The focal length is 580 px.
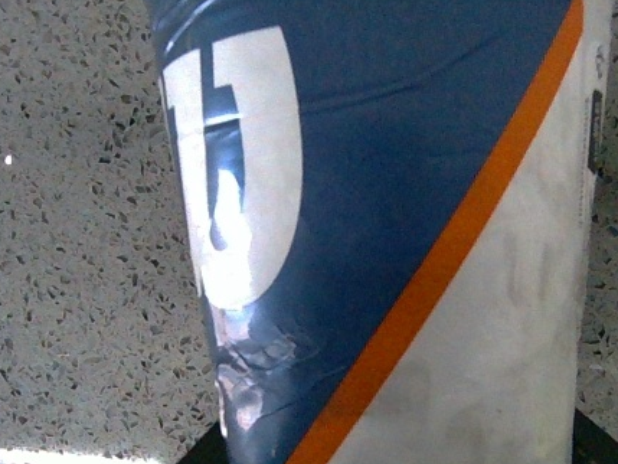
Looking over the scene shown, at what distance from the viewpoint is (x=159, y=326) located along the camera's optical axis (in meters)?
0.148

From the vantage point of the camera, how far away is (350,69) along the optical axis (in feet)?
0.208

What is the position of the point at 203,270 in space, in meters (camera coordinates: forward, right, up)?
(0.073, -0.013, -0.005)

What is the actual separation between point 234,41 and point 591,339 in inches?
4.13

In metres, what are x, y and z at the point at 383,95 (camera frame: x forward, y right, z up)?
(0.063, 0.008, 0.015)

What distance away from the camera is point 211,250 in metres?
0.071

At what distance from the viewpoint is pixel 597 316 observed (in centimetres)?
12.6

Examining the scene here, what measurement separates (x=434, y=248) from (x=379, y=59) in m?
0.021

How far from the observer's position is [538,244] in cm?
6.5

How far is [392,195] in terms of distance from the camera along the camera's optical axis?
0.063 metres

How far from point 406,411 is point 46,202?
122 mm

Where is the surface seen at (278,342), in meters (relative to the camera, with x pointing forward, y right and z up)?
(0.067, -0.004, -0.013)

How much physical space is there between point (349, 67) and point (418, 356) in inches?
1.30

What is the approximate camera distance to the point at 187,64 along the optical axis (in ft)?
0.233

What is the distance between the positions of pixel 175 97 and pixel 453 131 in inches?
1.36

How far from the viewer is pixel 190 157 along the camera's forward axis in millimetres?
73

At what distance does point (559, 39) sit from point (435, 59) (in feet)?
0.047

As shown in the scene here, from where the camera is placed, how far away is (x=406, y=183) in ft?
0.207

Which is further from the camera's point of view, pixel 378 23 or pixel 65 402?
pixel 65 402

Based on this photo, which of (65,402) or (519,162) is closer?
(519,162)

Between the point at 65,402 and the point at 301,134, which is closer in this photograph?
the point at 301,134
